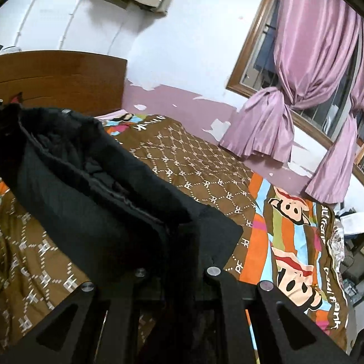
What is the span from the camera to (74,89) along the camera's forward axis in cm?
84.6

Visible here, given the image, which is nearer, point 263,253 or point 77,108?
point 263,253

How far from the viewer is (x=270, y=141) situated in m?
1.01

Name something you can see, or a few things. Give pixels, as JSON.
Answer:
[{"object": "bedspread", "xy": [201, 168]}]

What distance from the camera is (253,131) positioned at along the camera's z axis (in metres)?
1.02

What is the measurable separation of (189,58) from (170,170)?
97.8cm

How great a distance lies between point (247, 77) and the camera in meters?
1.02

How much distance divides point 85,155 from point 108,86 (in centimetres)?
131.2

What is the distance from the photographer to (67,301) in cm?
4.6

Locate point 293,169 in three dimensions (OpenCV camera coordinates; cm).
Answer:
(82.0, -10.8, 107.6)

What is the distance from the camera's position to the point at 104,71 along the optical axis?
3.253 ft

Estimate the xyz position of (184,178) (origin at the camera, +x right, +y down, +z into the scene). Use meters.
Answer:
(0.010, -0.014, 0.672)

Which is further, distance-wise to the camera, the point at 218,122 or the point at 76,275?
the point at 218,122

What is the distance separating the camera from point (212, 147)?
1.13m

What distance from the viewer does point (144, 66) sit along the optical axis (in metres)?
1.19

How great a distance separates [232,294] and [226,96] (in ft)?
4.14

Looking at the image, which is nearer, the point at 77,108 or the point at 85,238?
the point at 85,238

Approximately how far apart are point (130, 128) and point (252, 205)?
789 mm
